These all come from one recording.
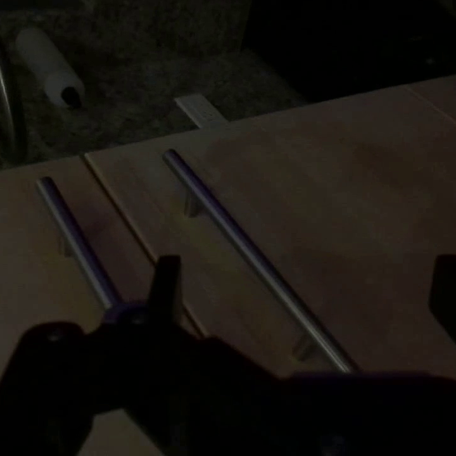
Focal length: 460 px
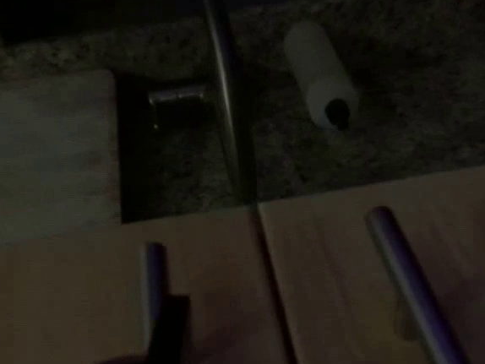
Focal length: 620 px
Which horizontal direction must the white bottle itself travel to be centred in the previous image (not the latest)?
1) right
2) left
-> 1
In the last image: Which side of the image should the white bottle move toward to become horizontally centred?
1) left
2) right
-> 1
